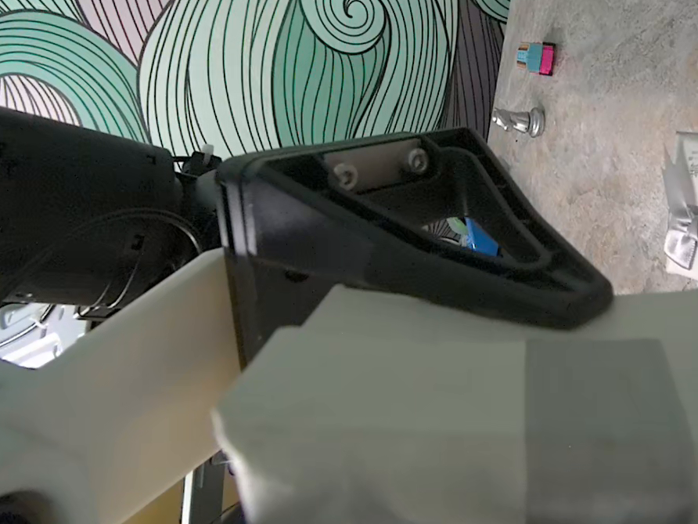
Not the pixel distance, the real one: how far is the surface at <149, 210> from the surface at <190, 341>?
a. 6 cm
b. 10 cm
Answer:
a
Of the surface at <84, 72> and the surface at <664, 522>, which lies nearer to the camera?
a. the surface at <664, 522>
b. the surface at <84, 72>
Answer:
a
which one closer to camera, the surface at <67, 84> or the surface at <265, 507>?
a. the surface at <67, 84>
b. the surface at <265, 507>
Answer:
b
